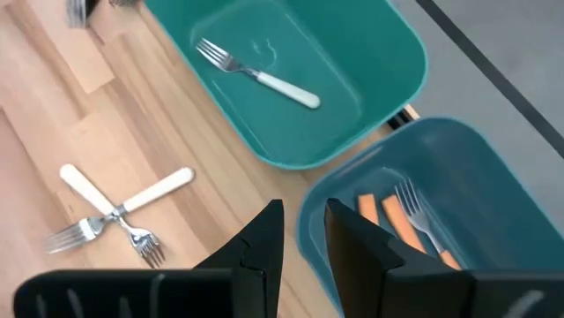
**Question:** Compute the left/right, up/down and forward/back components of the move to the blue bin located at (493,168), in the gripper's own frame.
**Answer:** Right: 6.9 inches, down: 1.5 inches and forward: 5.3 inches.

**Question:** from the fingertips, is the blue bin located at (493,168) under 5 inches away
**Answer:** No.

